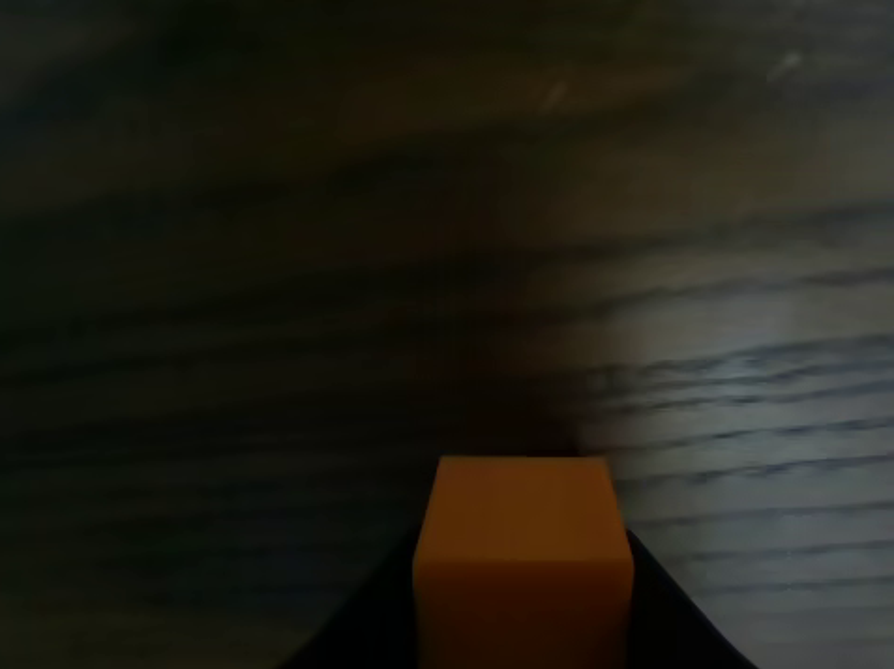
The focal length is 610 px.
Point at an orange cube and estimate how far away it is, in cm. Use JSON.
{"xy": [523, 568], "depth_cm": 7.0}
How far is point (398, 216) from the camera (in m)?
0.089
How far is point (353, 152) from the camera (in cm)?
8.6
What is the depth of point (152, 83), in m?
0.083
